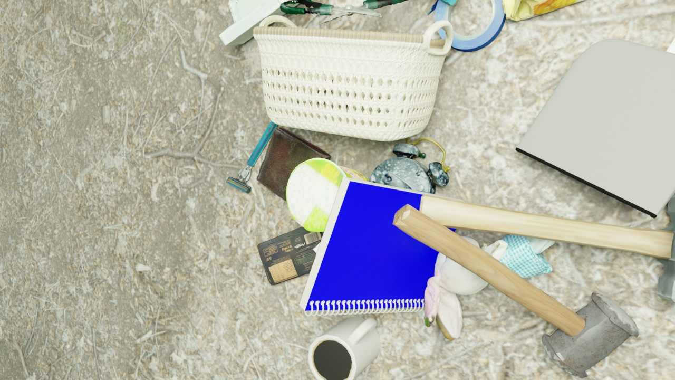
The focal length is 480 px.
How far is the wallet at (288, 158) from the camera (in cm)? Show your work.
Edge pixels: (305, 140), (273, 193)
Physical span across the line of sight ≈ 9.7 cm
Span in the image = √((305 - 273)² + (193 - 140)²) = 62 px
Distance = focal length × physical span / span in the image = 480 × 9.7 / 62 = 75.1 cm
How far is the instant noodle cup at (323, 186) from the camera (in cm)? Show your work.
Edge pixels: (357, 171), (307, 230)
Physical span across the line of sight ≈ 11.1 cm
Span in the image = √((357 - 307)² + (230 - 171)²) = 77 px
Distance = focal length × physical span / span in the image = 480 × 11.1 / 77 = 69.2 cm
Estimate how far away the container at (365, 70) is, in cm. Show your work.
Edge pixels: (254, 38), (451, 45)
Physical span across the line of sight ≈ 25.9 cm
Span in the image = √((451 - 254)² + (45 - 38)²) = 197 px
Distance = focal length × physical span / span in the image = 480 × 25.9 / 197 = 63.1 cm
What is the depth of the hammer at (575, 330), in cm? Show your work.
Edge pixels: (404, 205), (593, 366)
Physical span across the line of sight ≈ 27.5 cm
Span in the image = √((593 - 404)² + (366 - 205)²) = 248 px
Distance = focal length × physical span / span in the image = 480 × 27.5 / 248 = 53.2 cm
